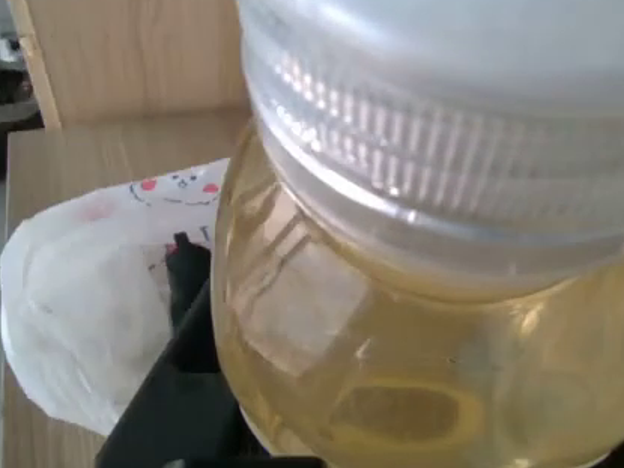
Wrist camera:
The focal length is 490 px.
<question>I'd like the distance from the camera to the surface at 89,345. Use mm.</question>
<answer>360</answer>
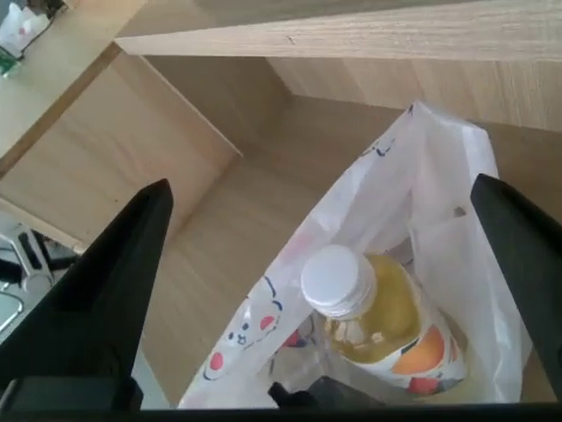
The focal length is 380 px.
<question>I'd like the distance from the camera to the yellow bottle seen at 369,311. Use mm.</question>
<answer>217</answer>
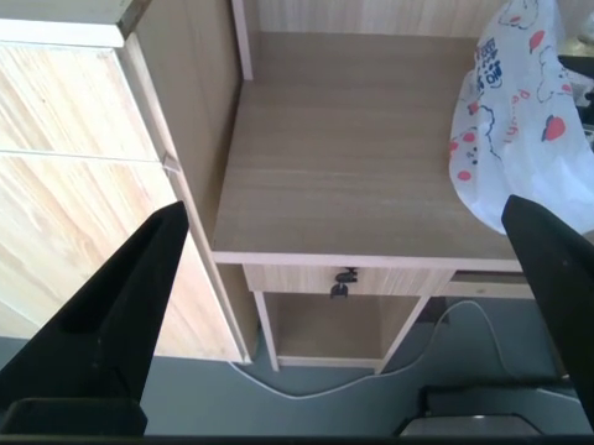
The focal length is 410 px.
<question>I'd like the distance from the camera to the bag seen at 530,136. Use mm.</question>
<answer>454</answer>
